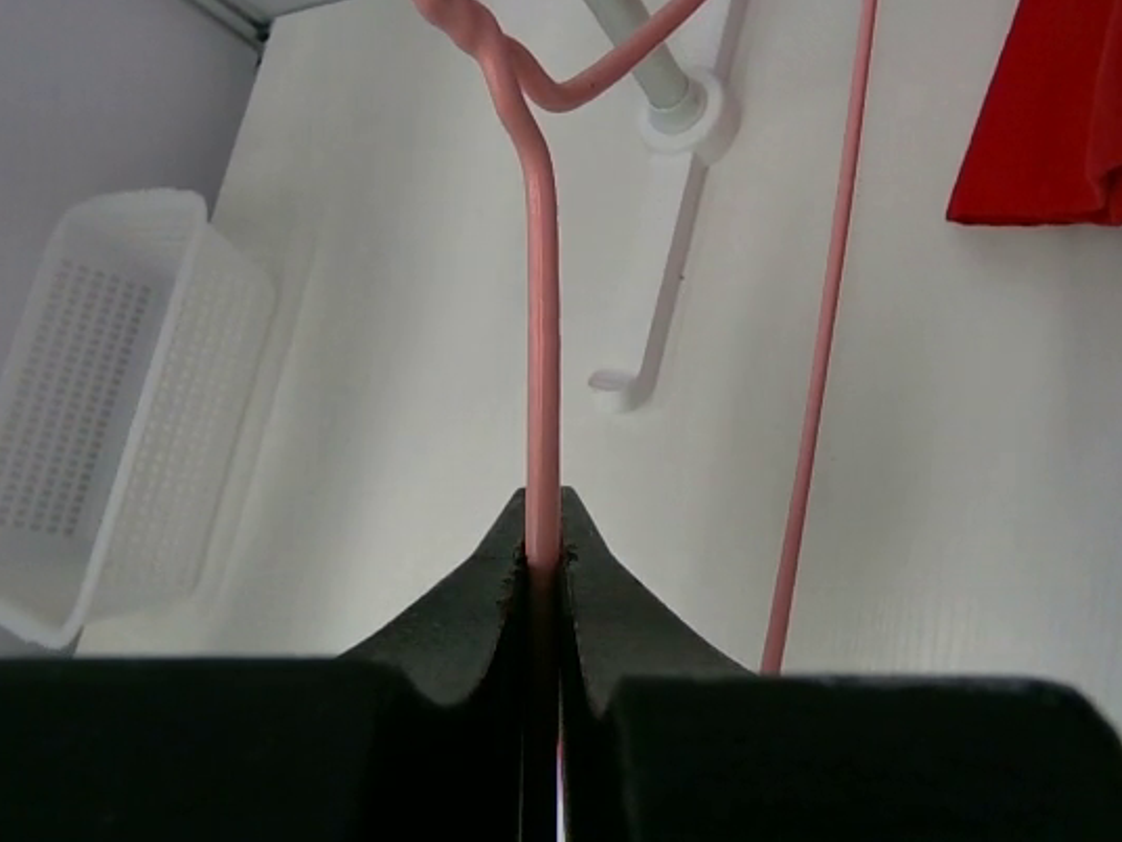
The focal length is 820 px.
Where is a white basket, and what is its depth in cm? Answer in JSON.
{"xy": [57, 438], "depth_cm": 75.2}
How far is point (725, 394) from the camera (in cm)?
44.9
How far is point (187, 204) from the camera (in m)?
0.619
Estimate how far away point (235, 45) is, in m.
0.876
